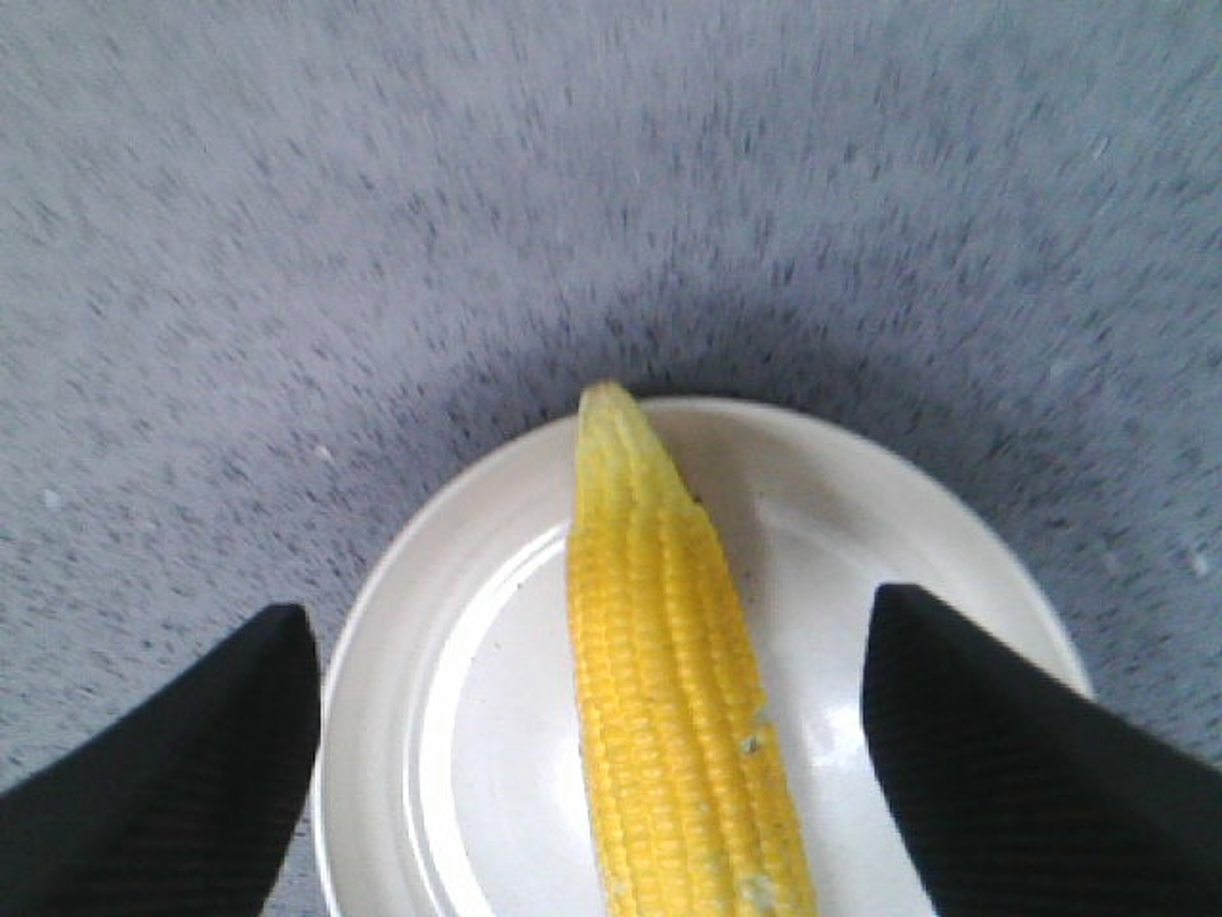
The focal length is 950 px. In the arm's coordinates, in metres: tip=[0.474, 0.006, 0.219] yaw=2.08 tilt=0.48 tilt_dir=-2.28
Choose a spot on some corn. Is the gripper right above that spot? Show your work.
Corn: at (697, 835)
Going straight down, the gripper lands at: (650, 583)
Offset right in the image ~ 0.010 m
Offset up in the image ~ -0.054 m
Image right, in the arm's axes = (cos(yaw), sin(yaw)) = (cos(2.08), sin(2.08)) = (-0.487, 0.873)
Image up, in the arm's axes = (-sin(yaw), cos(yaw)) = (-0.873, -0.487)
Move = offset right * image right + offset up * image up = 0.010 * (-0.487, 0.873) + (-0.054) * (-0.873, -0.487) = (0.042, 0.035) m
New position = tip + move = (0.474, 0.006) + (0.042, 0.035) = (0.516, 0.041) m
Distance to move = sqrt(0.042**2 + 0.035**2) = 0.055 m
Lined up (within 0.02 m)? 0.055 >= 0.02, so no
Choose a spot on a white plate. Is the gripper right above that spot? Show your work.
White plate: at (447, 782)
Going straight down, the gripper lands at: (650, 583)
Offset right in the image ~ -0.059 m
Offset up in the image ~ -0.059 m
Image right, in the arm's axes = (cos(yaw), sin(yaw)) = (cos(2.08), sin(2.08)) = (-0.487, 0.873)
Image up, in the arm's axes = (-sin(yaw), cos(yaw)) = (-0.873, -0.487)
Move = offset right * image right + offset up * image up = -0.059 * (-0.487, 0.873) + (-0.059) * (-0.873, -0.487) = (0.080, -0.023) m
New position = tip + move = (0.474, 0.006) + (0.080, -0.023) = (0.554, -0.017) m
Distance to move = sqrt(0.080**2 + (-0.023)**2) = 0.083 m
Lined up (within 0.02 m)? 0.083 >= 0.02, so no
